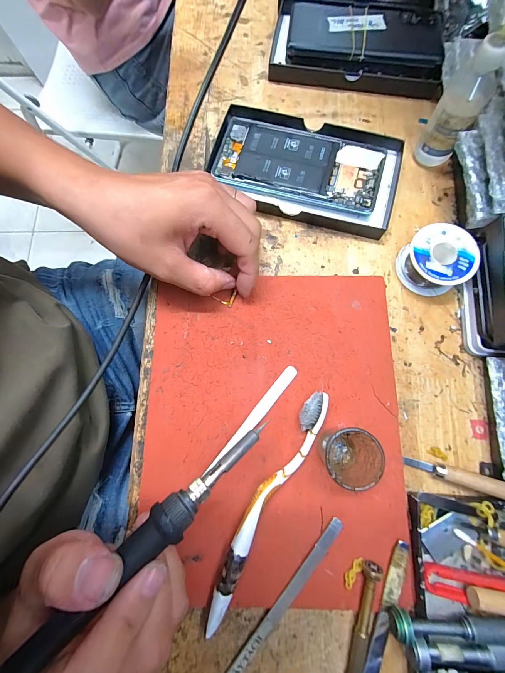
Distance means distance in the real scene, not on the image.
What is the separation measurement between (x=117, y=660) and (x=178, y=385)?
15.1 cm

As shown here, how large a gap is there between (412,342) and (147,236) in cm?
22.9

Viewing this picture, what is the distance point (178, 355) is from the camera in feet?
0.790

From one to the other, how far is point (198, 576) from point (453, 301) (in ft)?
0.988

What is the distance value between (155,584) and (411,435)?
202mm

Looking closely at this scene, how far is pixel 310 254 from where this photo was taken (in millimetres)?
264

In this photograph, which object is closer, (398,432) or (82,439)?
(398,432)

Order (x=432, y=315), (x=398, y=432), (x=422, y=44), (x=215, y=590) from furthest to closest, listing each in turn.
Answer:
(x=422, y=44), (x=432, y=315), (x=398, y=432), (x=215, y=590)

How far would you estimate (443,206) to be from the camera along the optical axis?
0.884 feet

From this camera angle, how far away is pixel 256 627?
19.8 centimetres

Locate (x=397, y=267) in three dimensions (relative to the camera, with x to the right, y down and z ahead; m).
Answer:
(0.133, -0.063, 0.256)

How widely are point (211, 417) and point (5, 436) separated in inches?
6.84

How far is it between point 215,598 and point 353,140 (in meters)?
0.397

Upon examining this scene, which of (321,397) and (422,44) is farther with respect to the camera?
(422,44)

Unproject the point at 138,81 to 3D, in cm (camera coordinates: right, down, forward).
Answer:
(-23.0, -51.7, 56.7)

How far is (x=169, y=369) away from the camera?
0.781ft

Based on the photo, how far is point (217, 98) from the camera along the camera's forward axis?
30.5 centimetres

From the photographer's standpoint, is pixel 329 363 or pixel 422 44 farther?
pixel 422 44

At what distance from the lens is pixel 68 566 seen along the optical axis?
0.127 m

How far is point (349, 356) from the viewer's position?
0.237 meters

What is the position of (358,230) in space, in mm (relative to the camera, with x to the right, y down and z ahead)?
(98, -98, 258)

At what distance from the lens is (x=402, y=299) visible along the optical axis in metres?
0.252

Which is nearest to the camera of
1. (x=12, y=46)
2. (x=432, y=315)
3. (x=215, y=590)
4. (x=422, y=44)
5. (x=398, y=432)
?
(x=215, y=590)
